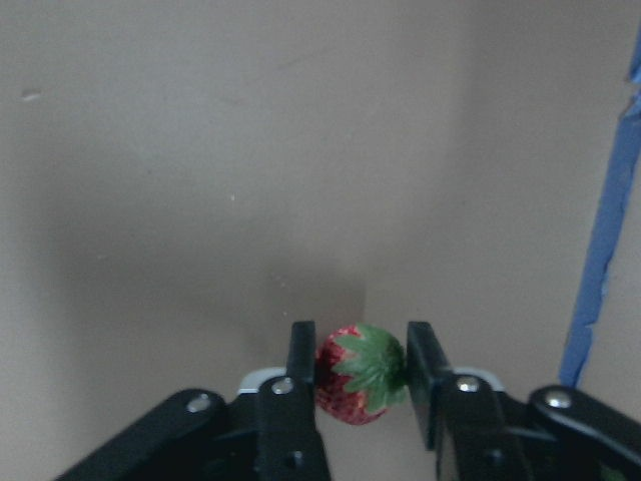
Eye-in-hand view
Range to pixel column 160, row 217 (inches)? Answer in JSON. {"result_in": 6.2}
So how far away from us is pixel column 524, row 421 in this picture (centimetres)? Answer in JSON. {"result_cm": 9.9}
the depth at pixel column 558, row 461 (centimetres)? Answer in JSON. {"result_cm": 8.8}
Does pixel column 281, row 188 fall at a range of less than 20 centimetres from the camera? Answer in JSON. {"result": true}
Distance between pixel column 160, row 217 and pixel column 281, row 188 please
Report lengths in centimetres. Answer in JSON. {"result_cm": 4.2}
